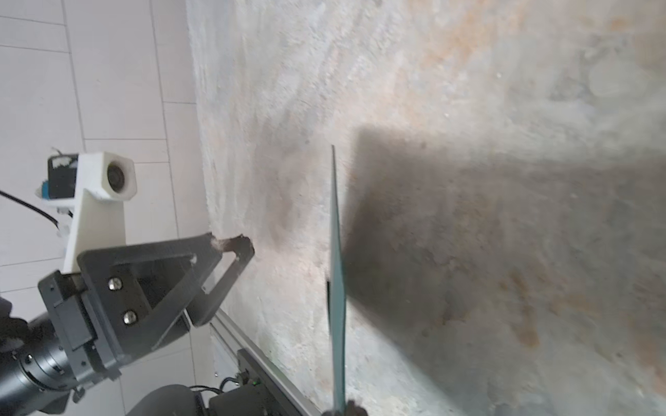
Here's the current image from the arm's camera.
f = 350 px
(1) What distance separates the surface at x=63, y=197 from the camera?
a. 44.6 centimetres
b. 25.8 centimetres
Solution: b
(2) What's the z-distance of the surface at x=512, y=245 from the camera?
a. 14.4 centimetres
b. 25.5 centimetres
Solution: a
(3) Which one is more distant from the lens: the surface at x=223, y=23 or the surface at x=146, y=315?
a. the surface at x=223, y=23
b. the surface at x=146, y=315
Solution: a
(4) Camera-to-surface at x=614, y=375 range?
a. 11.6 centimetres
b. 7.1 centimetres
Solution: a
